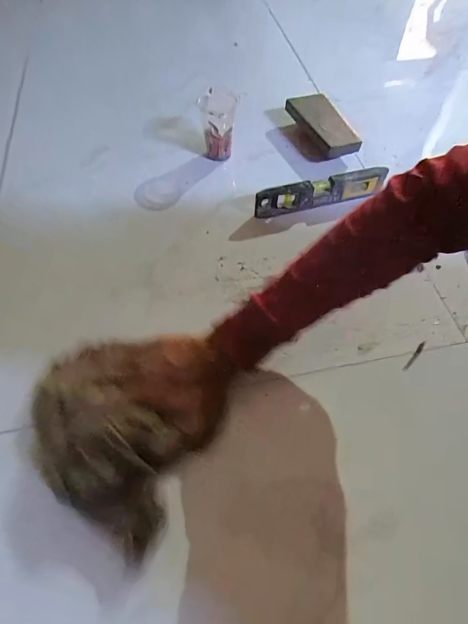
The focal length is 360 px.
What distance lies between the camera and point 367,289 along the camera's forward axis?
339 millimetres

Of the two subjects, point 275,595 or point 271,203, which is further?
point 271,203

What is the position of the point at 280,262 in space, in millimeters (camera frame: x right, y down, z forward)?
(65, -70, 498)

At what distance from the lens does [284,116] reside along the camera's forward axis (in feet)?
2.13

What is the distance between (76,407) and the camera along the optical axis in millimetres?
361

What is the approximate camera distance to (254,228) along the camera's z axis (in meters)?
0.54

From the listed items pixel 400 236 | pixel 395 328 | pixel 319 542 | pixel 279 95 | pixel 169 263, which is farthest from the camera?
pixel 279 95

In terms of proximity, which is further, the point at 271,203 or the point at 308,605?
the point at 271,203

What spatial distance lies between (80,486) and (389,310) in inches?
15.49

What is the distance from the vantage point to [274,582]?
0.32 m

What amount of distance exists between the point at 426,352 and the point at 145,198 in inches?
18.08

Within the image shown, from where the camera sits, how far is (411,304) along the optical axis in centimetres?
45.6

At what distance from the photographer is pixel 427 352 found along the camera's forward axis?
0.42 metres

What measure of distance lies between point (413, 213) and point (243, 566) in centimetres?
34.4

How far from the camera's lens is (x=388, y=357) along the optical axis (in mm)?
424

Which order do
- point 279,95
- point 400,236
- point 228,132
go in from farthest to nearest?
point 279,95
point 228,132
point 400,236

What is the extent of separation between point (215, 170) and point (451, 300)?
1.368 feet

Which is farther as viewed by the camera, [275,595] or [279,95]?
[279,95]

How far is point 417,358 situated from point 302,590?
0.27 m

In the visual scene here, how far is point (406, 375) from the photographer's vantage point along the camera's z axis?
41.1cm

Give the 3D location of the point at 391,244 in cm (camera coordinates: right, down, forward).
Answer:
(13.5, -5.8, 30.4)

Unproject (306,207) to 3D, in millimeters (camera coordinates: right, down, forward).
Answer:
(112, -161, 546)

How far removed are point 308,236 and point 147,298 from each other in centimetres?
24.8
